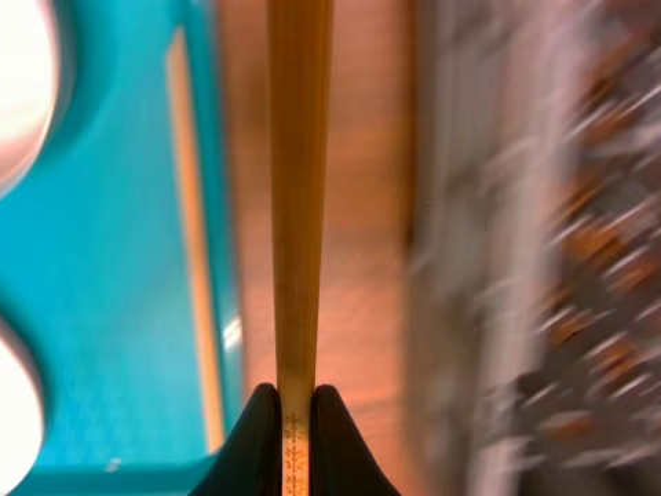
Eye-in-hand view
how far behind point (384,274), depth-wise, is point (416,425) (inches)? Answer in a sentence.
The distance from the camera to point (416,425) minus the distance to point (384,274) comes out to 1.6 inches.
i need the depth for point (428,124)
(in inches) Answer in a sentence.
Seen from the camera, point (428,124) lies at a depth of 8.5 inches.
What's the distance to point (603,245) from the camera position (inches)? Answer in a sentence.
Point (603,245) sits 9.5 inches from the camera.
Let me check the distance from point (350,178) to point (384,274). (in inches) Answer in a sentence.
The Euclidean distance from point (350,178) to point (384,274) measures 2.3 inches.
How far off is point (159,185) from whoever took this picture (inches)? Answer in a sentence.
From the lens, point (159,185) is about 8.4 inches away.
